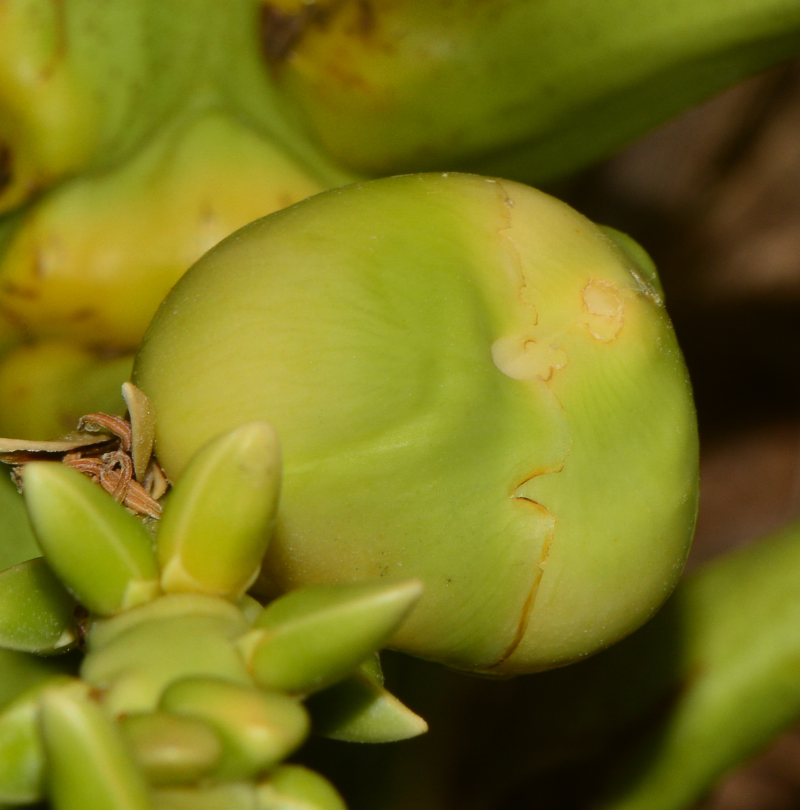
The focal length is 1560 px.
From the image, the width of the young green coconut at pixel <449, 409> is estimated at 2.5 cm.
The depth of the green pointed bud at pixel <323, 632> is 6.9 cm.
